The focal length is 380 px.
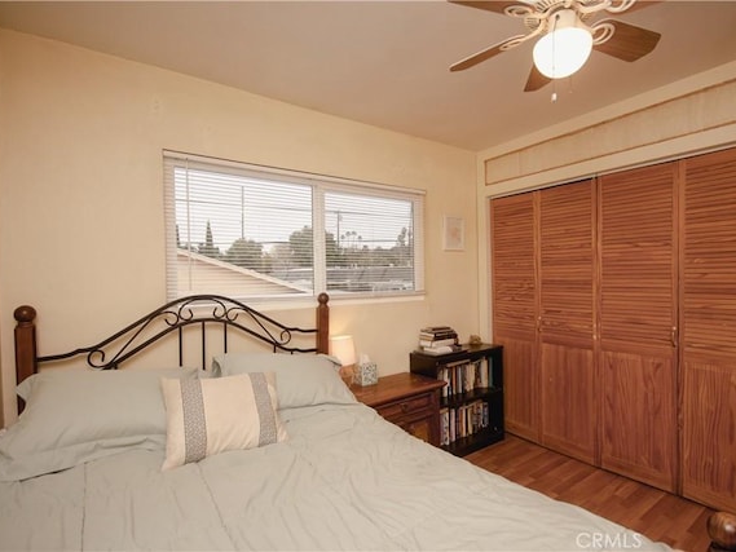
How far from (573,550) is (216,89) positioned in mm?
2620

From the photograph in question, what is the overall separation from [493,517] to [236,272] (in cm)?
186

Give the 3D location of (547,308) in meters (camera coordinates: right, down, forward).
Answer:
(1.42, 0.25, 2.89)

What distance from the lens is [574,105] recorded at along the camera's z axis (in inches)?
97.8

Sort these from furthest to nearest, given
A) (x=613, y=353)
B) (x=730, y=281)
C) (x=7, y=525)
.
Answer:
(x=613, y=353) → (x=730, y=281) → (x=7, y=525)

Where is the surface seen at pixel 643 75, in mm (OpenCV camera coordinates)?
(1590, -1154, 2096)

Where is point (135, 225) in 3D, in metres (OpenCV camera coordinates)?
(-1.21, -0.26, 2.03)

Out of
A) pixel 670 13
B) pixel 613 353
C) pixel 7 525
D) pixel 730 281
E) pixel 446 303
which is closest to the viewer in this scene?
pixel 7 525

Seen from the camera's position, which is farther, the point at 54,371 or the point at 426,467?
the point at 54,371

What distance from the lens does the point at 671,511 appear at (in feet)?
6.79

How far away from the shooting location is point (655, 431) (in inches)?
90.4

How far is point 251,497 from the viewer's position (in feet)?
4.03

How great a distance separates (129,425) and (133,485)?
32cm

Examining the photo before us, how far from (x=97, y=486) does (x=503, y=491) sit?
4.36 feet

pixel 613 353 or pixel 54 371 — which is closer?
pixel 54 371

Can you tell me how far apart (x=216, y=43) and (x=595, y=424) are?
330 centimetres

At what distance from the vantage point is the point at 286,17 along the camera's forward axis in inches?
65.8

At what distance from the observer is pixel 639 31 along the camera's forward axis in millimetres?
1225

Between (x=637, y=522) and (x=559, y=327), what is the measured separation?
1.26 meters

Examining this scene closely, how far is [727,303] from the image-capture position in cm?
198

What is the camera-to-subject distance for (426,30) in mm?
1739

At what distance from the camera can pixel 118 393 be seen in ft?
5.27

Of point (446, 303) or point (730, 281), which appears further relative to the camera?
point (446, 303)
